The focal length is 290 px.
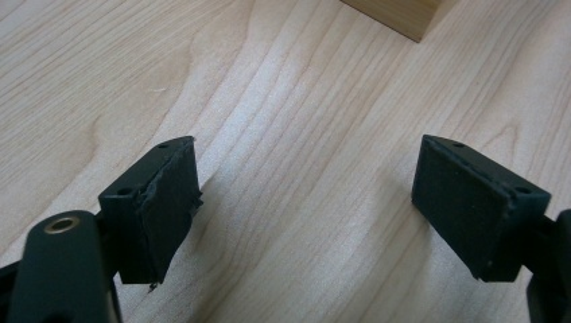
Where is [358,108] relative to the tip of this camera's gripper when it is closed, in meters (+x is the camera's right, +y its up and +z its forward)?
(0.025, 0.017, 0.010)

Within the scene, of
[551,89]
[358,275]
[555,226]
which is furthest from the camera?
[551,89]

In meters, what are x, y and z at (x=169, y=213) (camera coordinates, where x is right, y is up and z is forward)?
(-0.028, -0.013, 0.071)

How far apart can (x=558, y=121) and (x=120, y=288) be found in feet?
0.554

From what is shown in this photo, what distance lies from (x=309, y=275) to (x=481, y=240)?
4.9 centimetres

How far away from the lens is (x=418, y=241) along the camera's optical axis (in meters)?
0.095

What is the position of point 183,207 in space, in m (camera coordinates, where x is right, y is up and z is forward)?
(-0.028, -0.013, 0.081)

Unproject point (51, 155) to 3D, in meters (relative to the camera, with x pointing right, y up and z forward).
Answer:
(-0.088, 0.002, 0.109)

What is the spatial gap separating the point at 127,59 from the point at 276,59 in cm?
6.6

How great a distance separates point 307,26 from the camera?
0.136 meters

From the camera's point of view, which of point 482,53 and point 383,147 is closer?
point 383,147

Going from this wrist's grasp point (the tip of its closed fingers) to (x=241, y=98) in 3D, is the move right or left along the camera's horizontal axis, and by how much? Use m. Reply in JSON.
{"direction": "left", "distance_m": 0.023}

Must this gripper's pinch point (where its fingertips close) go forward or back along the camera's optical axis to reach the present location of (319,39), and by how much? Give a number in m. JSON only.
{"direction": "forward", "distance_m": 0.025}

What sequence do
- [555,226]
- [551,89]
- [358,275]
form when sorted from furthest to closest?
[551,89], [358,275], [555,226]

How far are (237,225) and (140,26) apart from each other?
0.107m

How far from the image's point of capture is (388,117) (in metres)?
0.115

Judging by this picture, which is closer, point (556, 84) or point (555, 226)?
point (555, 226)

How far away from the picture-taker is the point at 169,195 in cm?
7.2

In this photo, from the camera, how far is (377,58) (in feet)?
0.421

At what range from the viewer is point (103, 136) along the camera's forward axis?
11.2 cm

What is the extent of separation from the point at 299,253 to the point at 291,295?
0.041 feet

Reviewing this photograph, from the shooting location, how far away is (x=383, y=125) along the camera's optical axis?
114 mm

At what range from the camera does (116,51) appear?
0.130 meters

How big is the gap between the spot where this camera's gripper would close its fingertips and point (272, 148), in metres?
0.010

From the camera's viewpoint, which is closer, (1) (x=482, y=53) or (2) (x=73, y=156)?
(2) (x=73, y=156)

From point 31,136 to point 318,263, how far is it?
0.118 metres

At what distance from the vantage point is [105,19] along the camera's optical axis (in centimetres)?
13.9
